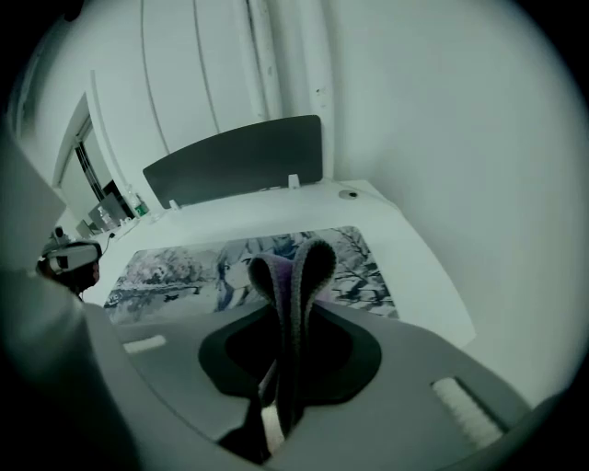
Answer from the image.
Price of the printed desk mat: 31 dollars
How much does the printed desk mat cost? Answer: The printed desk mat costs 31 dollars.
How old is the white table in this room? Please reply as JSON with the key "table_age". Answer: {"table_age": "can't tell from the photo"}
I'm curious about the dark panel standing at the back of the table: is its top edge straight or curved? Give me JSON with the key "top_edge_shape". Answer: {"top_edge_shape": "curved"}
Range to point [391, 314]? Round it. Answer: 0.17 metres
What depth would a depth sensor at the camera report for the cloth at [295, 274]? Round it. Answer: 0.08 metres
In the actual world, the cloth at [295, 274] is how far from point [237, 188]? Round it. Answer: 0.54 metres
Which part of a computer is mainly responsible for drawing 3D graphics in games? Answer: The graphics card (GPU)
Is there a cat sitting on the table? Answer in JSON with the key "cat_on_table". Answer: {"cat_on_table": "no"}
Camera distance of point [408, 159]? Round it. Answer: 0.36 metres
